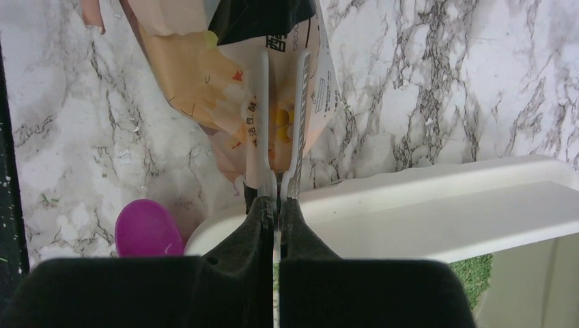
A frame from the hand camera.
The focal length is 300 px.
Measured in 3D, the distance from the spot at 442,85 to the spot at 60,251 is 42.7 cm.
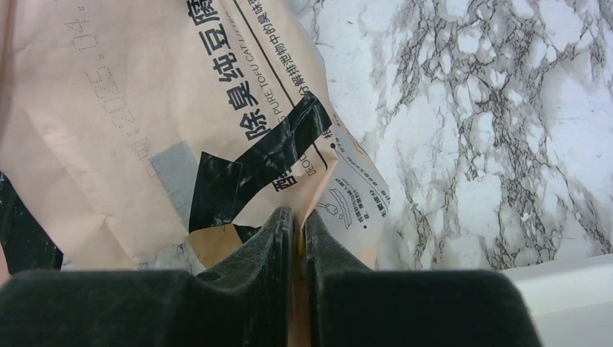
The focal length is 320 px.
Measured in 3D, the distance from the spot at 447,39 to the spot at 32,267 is 42.8 cm.
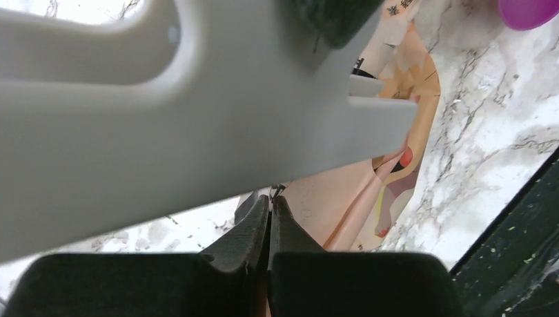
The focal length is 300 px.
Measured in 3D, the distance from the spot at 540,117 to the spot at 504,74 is 5.1 cm.
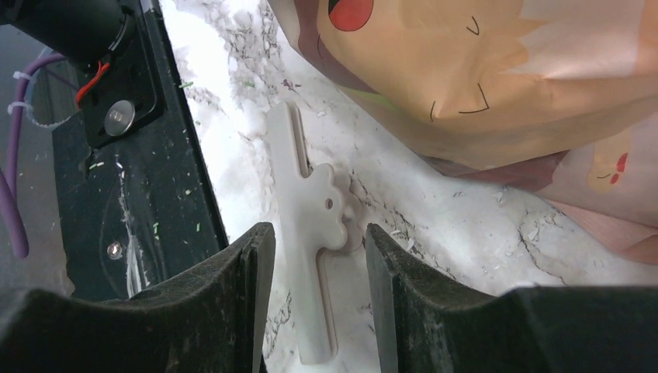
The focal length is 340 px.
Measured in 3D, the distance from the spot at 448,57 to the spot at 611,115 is 4.6 cm.
